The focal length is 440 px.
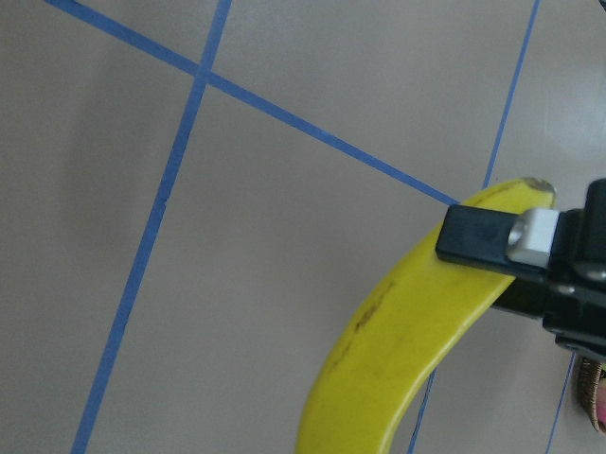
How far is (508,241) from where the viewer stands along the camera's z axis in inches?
5.88

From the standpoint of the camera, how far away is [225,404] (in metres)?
0.388

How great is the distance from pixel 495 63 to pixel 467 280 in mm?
481

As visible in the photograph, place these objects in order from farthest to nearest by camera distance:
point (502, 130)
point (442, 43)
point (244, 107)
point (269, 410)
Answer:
point (502, 130)
point (442, 43)
point (269, 410)
point (244, 107)

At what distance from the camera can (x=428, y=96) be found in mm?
486

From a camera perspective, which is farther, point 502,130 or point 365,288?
point 502,130

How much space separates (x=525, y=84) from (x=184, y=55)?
470 millimetres

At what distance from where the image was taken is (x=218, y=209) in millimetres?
360

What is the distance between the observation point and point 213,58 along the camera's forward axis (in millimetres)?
342

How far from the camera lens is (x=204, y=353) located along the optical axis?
370 millimetres

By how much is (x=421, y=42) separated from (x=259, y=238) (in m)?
0.278

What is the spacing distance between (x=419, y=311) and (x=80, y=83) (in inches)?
10.42

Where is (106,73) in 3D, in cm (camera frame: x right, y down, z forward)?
(-13.4, -10.7, 30.0)

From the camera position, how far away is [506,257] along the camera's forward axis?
14.9 centimetres

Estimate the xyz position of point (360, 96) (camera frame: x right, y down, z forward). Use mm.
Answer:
(56, -129, 430)

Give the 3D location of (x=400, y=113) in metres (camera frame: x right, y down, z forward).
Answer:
(0.102, -0.122, 0.464)

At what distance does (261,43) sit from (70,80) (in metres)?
0.151

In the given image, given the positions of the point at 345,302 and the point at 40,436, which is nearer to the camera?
the point at 40,436

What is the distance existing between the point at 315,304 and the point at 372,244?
0.299 feet

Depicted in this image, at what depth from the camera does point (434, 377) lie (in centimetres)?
55.6

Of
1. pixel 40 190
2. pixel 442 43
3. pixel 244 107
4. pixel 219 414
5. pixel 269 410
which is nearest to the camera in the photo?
pixel 40 190

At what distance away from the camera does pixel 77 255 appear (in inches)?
11.98

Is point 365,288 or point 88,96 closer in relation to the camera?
point 88,96
